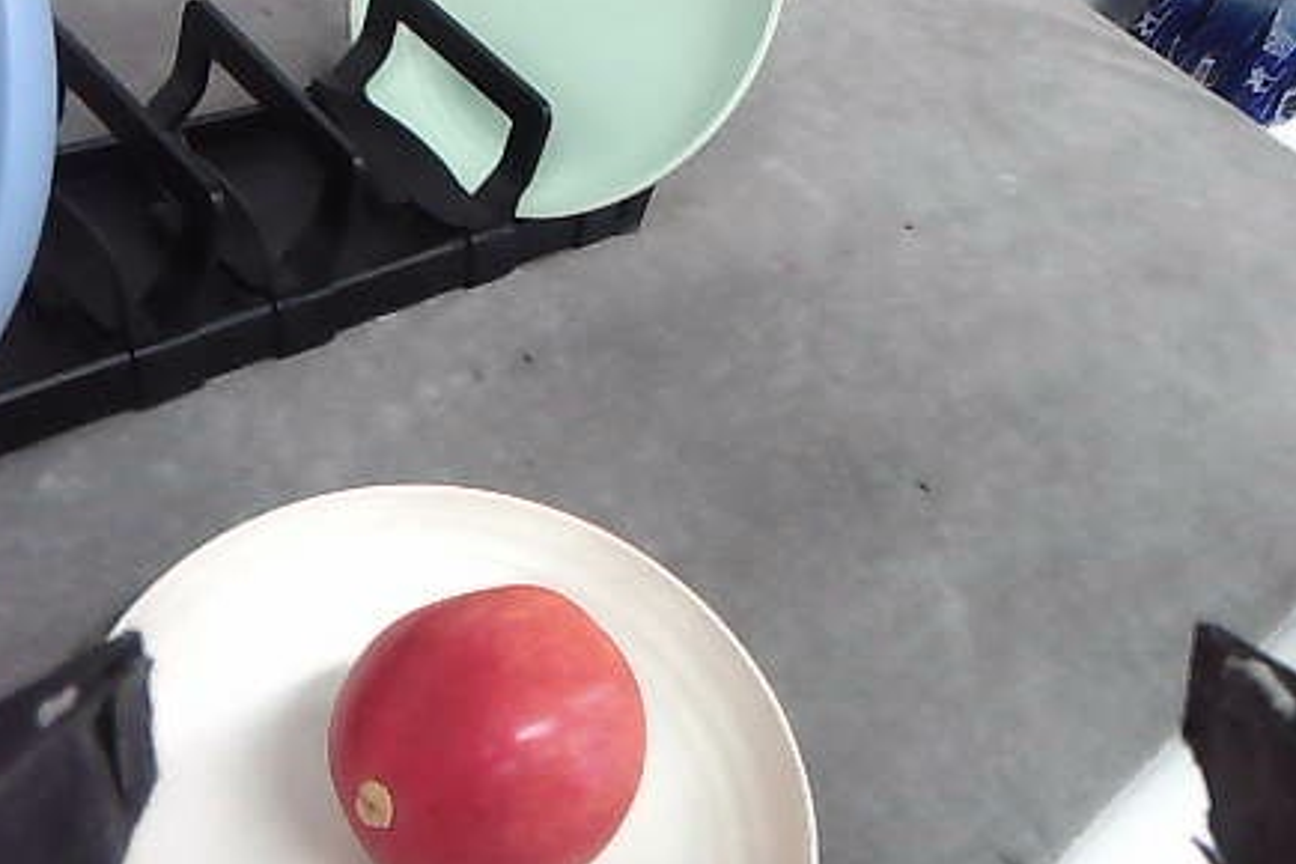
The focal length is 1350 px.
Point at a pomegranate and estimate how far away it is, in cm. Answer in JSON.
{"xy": [490, 743], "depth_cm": 31.5}
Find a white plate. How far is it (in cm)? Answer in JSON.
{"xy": [710, 737], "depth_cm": 41.6}
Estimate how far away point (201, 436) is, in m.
0.450
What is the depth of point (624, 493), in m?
0.494
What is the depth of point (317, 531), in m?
0.413
